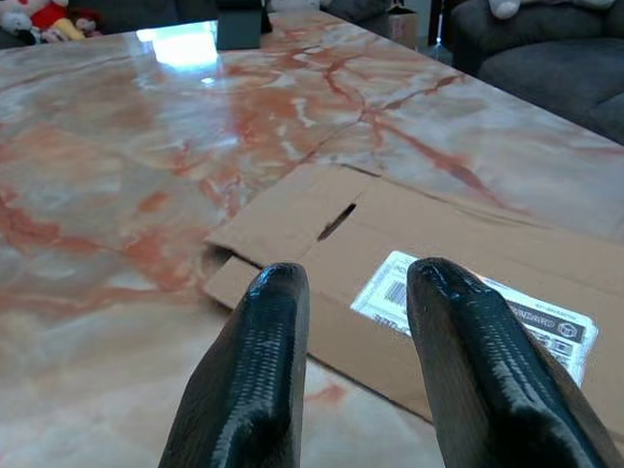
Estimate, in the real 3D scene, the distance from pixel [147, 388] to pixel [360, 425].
Just about 92 mm.
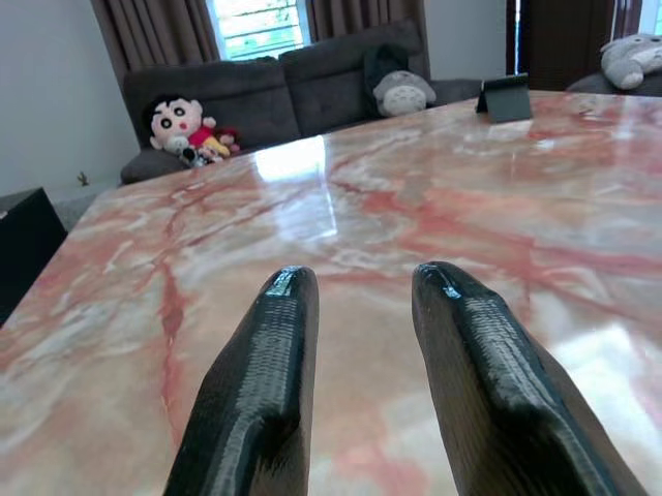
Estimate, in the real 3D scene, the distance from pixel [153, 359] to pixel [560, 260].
Just about 284 mm.
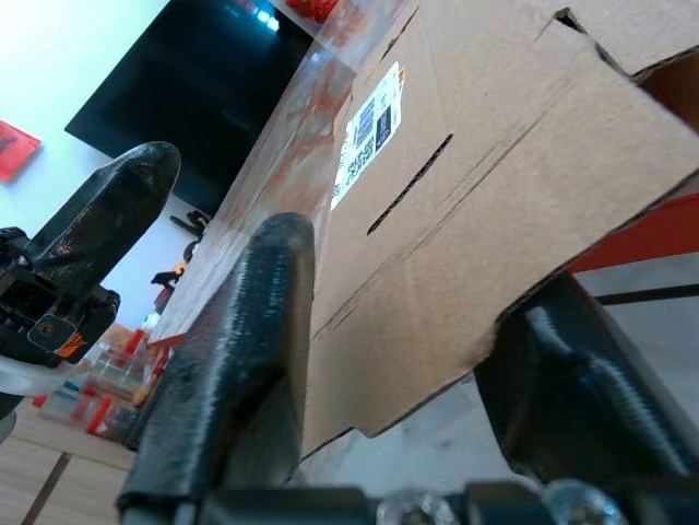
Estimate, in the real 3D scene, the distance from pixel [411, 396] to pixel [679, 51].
Just about 63 mm.
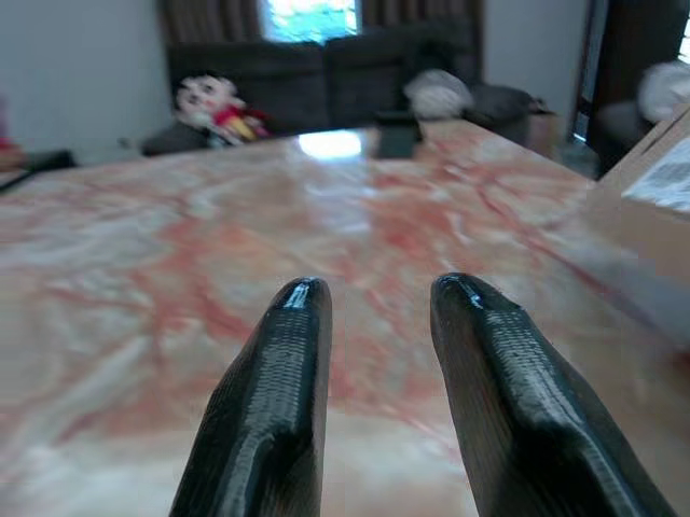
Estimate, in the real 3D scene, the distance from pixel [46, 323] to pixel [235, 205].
Just about 263 mm.
